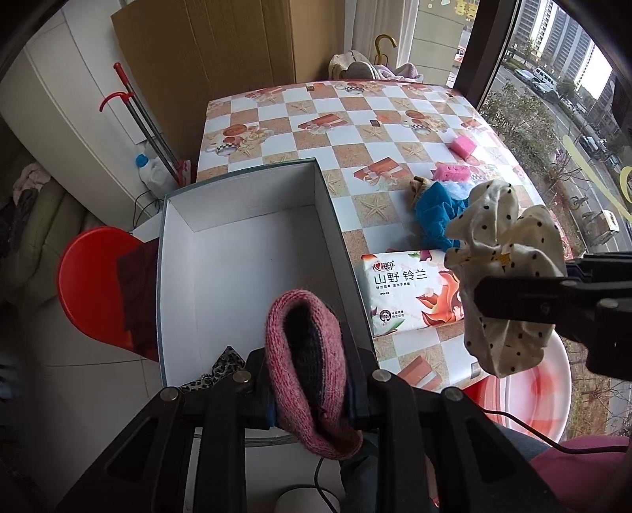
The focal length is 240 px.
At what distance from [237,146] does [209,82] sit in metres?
0.47

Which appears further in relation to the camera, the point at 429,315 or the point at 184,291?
the point at 184,291

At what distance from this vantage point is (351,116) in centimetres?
45.2

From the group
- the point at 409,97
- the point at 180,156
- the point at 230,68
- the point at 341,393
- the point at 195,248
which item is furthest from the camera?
the point at 180,156

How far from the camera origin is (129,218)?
0.93m

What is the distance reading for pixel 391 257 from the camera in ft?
0.87

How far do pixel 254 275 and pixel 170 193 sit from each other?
161 millimetres

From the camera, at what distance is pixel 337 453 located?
7.2 cm

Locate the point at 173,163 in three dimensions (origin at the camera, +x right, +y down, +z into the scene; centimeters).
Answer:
(-53.8, -41.9, 77.9)

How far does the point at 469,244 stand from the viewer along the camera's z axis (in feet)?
0.29

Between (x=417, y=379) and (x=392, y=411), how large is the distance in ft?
0.83

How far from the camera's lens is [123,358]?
0.79m

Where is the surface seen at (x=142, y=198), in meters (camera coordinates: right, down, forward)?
(-0.780, -0.331, 0.903)

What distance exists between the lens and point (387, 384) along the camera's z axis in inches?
2.85

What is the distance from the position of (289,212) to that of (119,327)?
584 mm

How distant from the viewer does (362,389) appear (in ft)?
0.24

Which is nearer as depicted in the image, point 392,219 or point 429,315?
point 429,315
